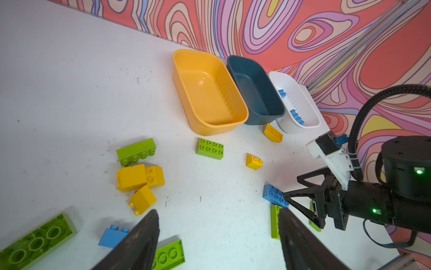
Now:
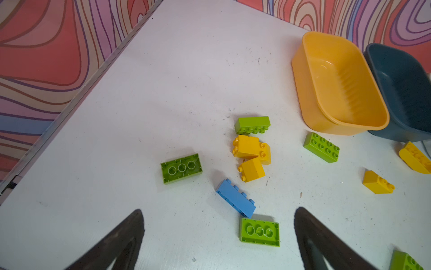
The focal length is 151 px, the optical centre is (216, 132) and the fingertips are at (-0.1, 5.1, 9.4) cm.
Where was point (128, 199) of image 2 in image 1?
out of view
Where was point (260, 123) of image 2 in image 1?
[144, 148]
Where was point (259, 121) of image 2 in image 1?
[142, 146]
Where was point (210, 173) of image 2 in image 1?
[93, 226]
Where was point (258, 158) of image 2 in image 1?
[147, 185]
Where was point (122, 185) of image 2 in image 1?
out of view
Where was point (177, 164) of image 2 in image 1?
[28, 242]
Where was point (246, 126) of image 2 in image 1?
[127, 156]
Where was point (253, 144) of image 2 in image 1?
[138, 173]
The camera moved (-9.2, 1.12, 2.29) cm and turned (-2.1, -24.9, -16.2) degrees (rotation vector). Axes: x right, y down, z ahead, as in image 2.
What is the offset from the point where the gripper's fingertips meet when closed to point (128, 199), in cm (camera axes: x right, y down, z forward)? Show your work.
In image 1: out of view, so can't triangulate
Depth by eye ≈ 24.1 cm
Right of the camera ≈ -14.2 cm
Down from the camera ≈ 9.9 cm
From the fingertips = (right, down, depth) - fingertips = (-14.2, 9.9, 24.1) - (-0.1, 5.1, 9.4) = (-14.1, 4.8, 14.7) cm
Between the fingers? no
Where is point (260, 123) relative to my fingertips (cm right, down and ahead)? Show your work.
In image 1: (144, 148)
Lens distortion: small
With the camera's turn undone = (144, 148) rotated by (2.1, 24.9, 16.2) degrees = (213, 131)
Parallax in x = 213 - 260 = -47 px
Pixels from centre = 213 - 216 = -3 px
Depth = (focal length * move right - pixels from centre * move ahead) / parallax = (151 * (-9.2) - (-3) * 2.29) / (-47) = (-1389.2 - (-6.87)) / (-47) = -1382.33 / (-47) = 29.4 cm
Right of the camera ≈ 8.4 cm
Down from the camera ≈ -1.6 cm
From the fingertips = (right, down, depth) - fingertips = (8.4, -1.6, 29.4) - (-0.1, 5.1, 9.4) = (8.5, -6.7, 20.0) cm
Between the fingers? no
